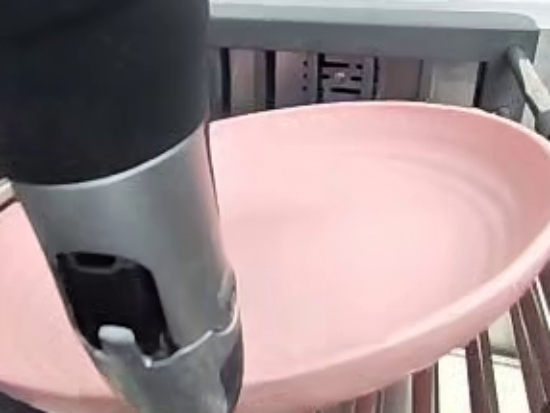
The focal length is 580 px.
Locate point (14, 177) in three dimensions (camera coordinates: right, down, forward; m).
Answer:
(-0.022, -0.002, 0.047)

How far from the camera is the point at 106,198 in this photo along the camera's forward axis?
1.84 inches

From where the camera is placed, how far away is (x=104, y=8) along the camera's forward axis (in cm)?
3.6

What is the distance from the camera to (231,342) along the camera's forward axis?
7.5 cm

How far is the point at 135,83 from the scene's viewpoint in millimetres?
41

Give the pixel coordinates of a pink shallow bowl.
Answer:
[375, 225]

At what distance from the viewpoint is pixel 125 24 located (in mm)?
38

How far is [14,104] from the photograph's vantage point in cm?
4.0

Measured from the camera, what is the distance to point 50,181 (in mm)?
45

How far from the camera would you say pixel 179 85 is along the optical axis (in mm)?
44
